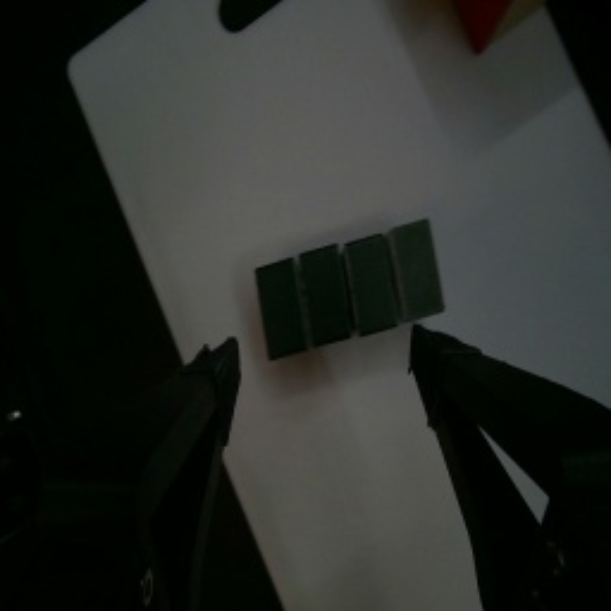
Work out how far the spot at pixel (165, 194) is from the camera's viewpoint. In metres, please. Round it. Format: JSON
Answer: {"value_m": 0.25}
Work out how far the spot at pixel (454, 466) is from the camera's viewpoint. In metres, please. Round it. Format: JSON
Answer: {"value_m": 0.11}
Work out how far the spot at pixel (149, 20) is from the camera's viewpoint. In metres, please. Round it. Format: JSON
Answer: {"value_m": 0.25}
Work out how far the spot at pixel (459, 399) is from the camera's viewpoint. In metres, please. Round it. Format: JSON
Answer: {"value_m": 0.11}
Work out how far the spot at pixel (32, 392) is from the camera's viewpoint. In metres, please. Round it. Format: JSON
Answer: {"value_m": 0.25}
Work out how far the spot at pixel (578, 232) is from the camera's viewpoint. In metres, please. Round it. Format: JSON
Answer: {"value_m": 0.22}
